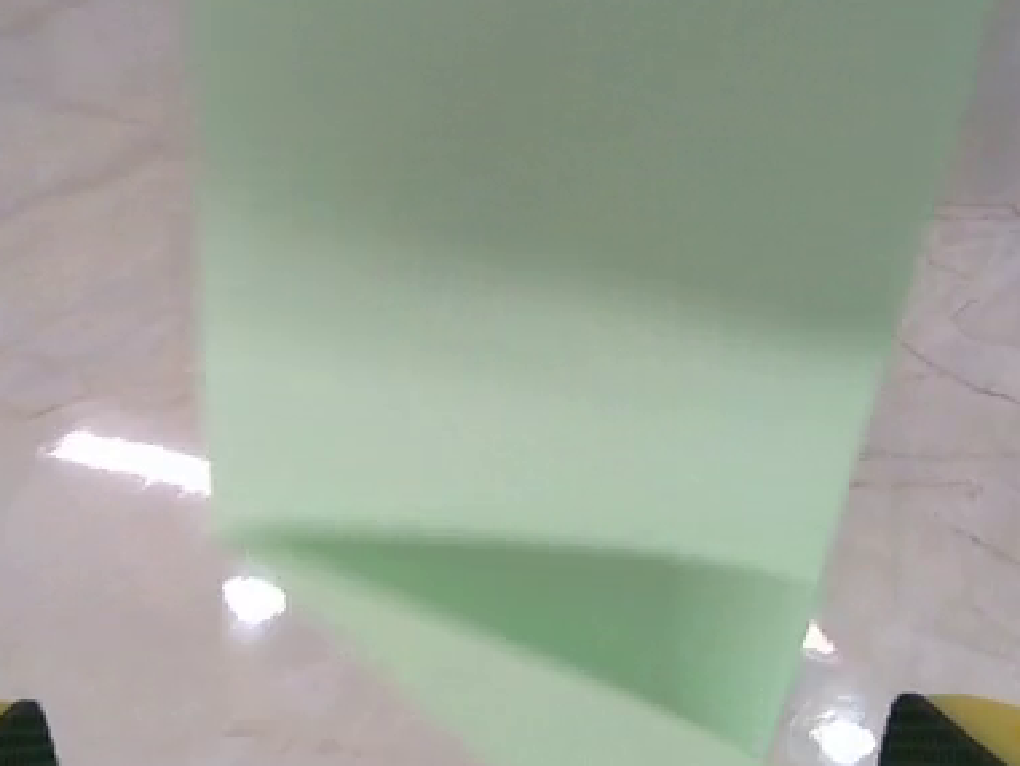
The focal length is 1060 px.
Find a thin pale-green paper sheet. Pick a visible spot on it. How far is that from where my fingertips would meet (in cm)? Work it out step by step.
Where the fingertips would meet: pixel (467, 751), depth ~ 9.3 cm
Thin pale-green paper sheet: pixel (579, 129), depth ~ 17.1 cm
Forward = object depth - fingertip depth = 17.1 - 9.3 = 7.8 cm
Right of the fingertips ~ 1.9 cm
Down from the fingertips ~ -7.2 cm
Distance = sqrt(forward**2 + right**2 + down**2) = sqrt(7.8**2 + 1.9**2 + (-7.2)**2) = 10.8 cm
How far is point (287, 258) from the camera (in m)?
0.18
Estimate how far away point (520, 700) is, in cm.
19.7
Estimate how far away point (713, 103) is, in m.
0.17
